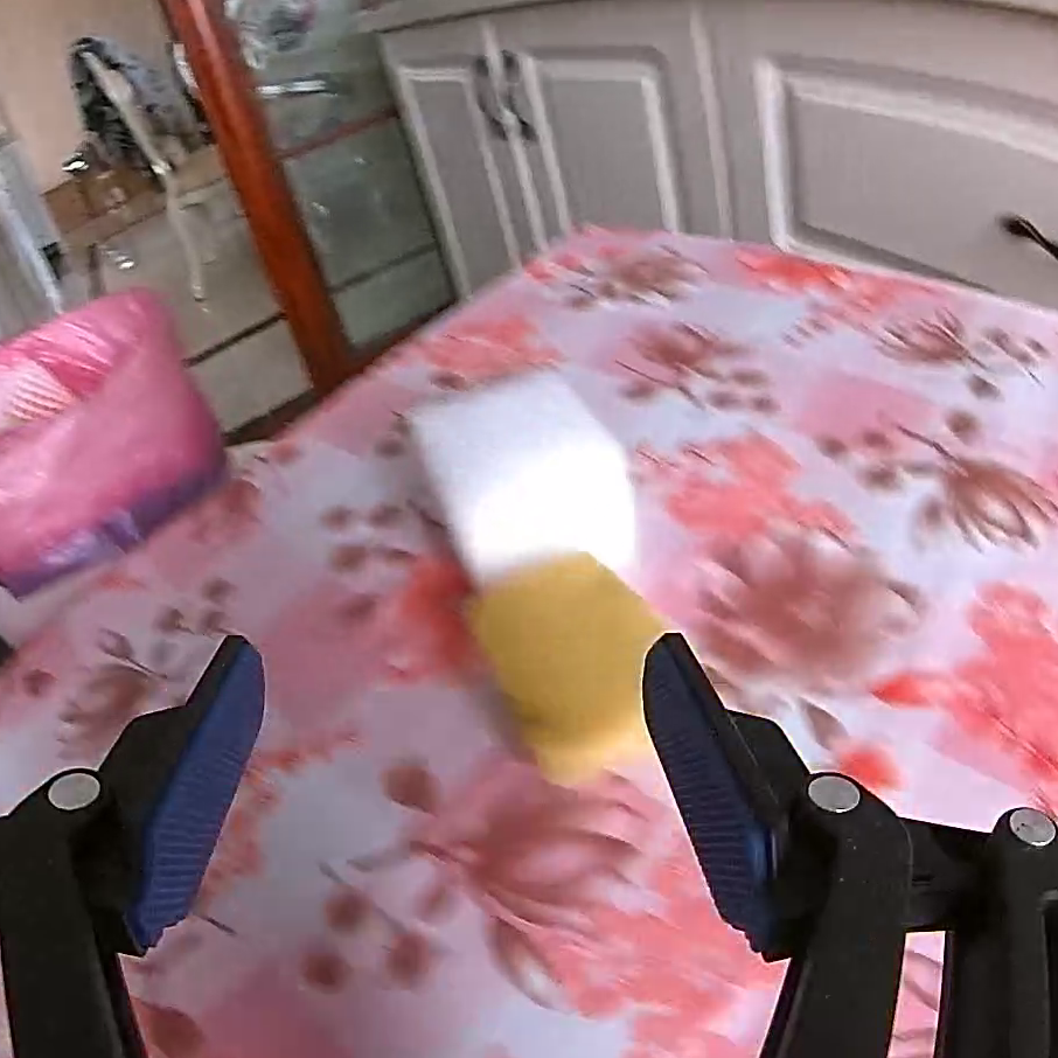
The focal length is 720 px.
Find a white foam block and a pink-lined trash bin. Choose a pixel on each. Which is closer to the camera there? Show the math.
White foam block: pixel (528, 478), depth ≈ 23.1 cm
Pink-lined trash bin: pixel (81, 431), depth ≈ 32.5 cm
Depths: 23.1 < 32.5
Answer: white foam block
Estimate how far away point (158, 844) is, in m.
0.07
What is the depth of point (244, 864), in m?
0.20
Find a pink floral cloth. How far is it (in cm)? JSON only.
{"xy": [1002, 551], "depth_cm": 20.3}
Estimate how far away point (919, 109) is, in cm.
41.0
